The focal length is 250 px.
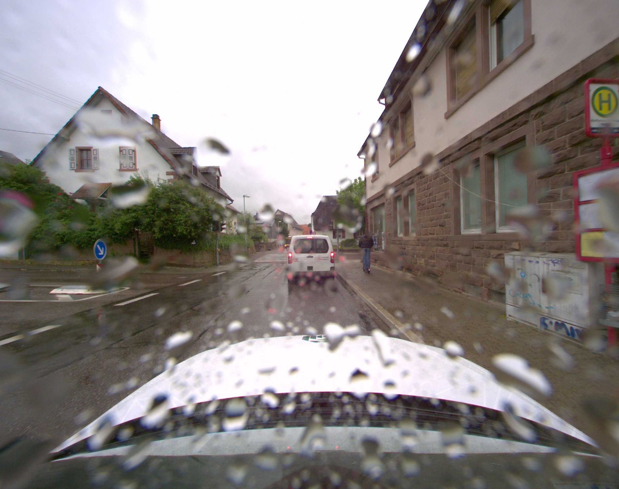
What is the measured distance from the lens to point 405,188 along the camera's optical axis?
9044 millimetres

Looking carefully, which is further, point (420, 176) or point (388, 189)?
point (388, 189)

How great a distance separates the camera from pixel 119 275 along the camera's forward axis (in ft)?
28.2

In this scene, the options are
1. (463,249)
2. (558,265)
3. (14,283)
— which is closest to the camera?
(558,265)

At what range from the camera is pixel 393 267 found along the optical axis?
34.3 feet

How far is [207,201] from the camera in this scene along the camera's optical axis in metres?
15.4

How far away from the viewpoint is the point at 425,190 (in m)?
7.56

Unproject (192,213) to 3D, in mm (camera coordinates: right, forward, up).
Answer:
(-6531, 14143, 1713)

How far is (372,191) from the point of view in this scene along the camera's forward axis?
13274mm

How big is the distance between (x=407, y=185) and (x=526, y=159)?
4.72 metres

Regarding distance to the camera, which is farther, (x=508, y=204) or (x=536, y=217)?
(x=508, y=204)

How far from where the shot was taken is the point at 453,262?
6117 mm

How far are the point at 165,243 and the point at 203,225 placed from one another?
2.63 meters

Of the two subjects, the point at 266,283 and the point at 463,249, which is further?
the point at 266,283

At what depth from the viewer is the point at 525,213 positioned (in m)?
4.15

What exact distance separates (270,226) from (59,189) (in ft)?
138

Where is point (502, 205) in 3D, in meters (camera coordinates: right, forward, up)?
(3.91, 4.86, 0.79)

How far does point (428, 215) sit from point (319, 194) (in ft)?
34.5

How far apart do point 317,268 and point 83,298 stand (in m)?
7.29

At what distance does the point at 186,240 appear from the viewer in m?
15.8

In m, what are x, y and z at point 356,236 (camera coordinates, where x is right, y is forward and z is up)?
(7.92, 41.29, 1.33)

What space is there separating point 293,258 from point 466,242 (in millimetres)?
5399

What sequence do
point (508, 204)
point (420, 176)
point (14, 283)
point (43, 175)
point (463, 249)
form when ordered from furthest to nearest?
point (43, 175), point (14, 283), point (420, 176), point (463, 249), point (508, 204)
